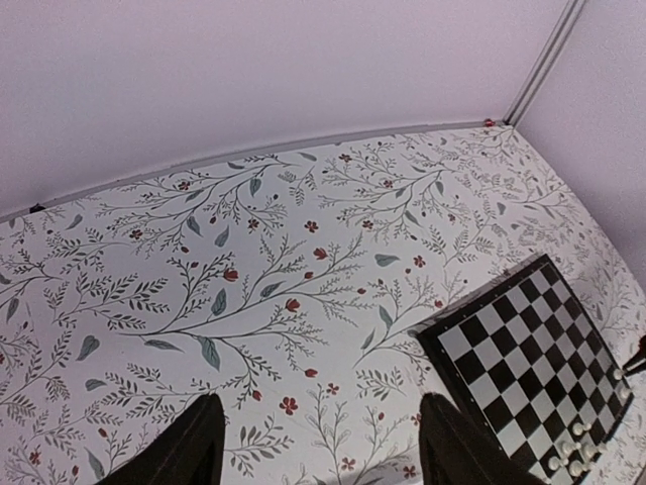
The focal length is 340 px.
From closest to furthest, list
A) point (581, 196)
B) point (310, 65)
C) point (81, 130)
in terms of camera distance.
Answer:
point (81, 130) → point (310, 65) → point (581, 196)

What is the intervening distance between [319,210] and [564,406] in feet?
1.32

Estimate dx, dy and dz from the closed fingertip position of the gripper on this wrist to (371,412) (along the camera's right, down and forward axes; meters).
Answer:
(0.050, 0.117, 0.209)

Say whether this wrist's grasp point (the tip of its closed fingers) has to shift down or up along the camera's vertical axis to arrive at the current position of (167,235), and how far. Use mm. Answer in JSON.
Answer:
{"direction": "up", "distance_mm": 54}

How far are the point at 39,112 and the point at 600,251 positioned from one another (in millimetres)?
917

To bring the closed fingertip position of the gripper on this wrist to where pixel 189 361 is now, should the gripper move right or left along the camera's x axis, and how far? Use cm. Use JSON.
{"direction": "left", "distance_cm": 12.6}

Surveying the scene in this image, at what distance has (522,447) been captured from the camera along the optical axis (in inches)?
11.06

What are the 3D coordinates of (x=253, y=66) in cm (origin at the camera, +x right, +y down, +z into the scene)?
(-8.3, -21.4, 38.8)

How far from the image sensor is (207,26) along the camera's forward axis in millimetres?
318

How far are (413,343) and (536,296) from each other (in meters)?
0.20

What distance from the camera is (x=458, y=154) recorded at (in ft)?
1.91

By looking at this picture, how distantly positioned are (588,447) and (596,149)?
60.9 cm

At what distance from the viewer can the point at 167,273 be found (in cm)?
34.7

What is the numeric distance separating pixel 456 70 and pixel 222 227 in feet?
1.62

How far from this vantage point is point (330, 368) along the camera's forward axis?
32.3 centimetres

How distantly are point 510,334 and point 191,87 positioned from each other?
488 mm

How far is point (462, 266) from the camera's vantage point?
43.0 centimetres

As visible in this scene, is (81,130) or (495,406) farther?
(81,130)

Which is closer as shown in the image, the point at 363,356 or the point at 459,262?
the point at 363,356

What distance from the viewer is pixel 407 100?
563 millimetres

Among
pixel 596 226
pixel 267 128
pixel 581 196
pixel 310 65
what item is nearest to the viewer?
pixel 310 65

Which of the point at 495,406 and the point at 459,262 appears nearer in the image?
the point at 495,406

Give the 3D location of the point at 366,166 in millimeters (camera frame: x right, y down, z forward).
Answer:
(70, -108, 506)

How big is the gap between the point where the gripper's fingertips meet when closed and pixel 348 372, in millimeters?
246

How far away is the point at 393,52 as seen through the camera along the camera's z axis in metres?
0.46

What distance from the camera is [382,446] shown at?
28.4 cm

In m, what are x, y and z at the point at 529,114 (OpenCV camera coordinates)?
(0.520, -0.307, 0.713)
